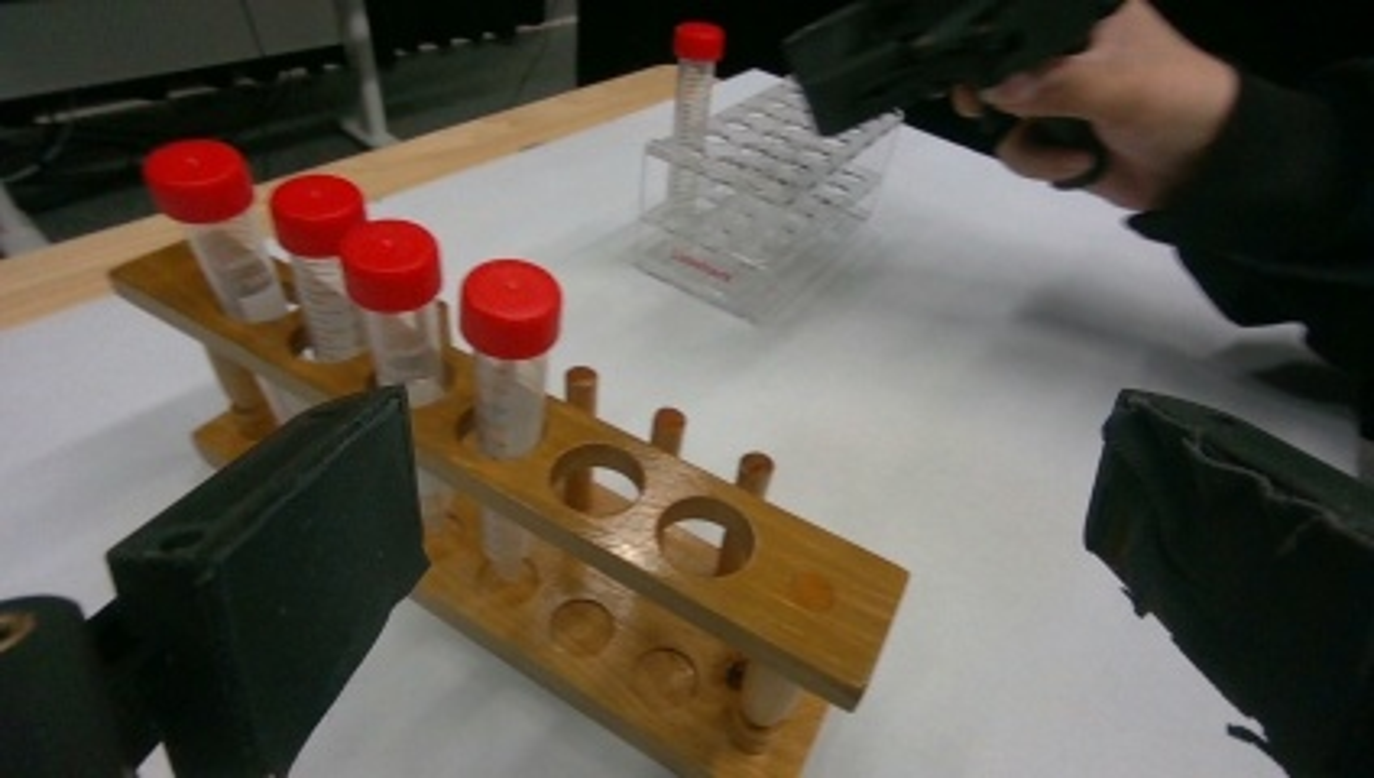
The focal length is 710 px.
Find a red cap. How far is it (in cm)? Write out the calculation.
Position in the image: (507, 296)
Opposite edges: (461, 309), (558, 309)
Span in pixels = 558 - 461 = 97 px
Real span: about 2.0 cm
Depth = focal length * real span / span in pixels = 710 * 2.0 / 97 = 14.6 cm
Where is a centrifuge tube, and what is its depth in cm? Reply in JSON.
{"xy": [315, 209], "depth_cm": 16.1}
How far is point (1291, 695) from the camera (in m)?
0.064
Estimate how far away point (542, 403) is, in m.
0.167
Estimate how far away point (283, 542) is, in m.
0.063
